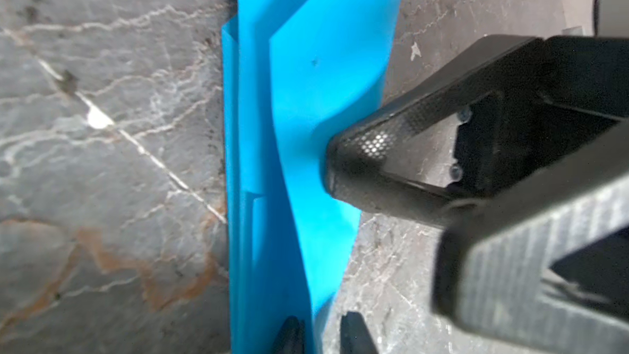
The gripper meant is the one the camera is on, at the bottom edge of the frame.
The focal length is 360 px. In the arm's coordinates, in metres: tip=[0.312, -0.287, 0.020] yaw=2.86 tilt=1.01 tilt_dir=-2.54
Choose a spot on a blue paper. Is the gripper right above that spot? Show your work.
Blue paper: pixel (317, 61)
Spot straight below the gripper: (318, 343)
Error right in the picture: about -0.006 m
Error up in the picture: about 0.071 m
Picture right, in the arm's axes = (cos(yaw), sin(yaw)) = (cos(2.86), sin(2.86)) = (-0.961, 0.278)
Picture up, in the arm's axes = (-sin(yaw), cos(yaw)) = (-0.278, -0.961)
Move = error right * picture right + error up * picture up = -0.006 * (-0.961, 0.278) + 0.071 * (-0.278, -0.961) = (-0.014, -0.070) m
New position = tip + move = (0.312, -0.287) + (-0.014, -0.070) = (0.298, -0.357) m
Distance to move = sqrt((-0.014)^2 + (-0.070)^2) = 0.071 m
Lined up (within 0.02 m)? 0.071 >= 0.02, so no
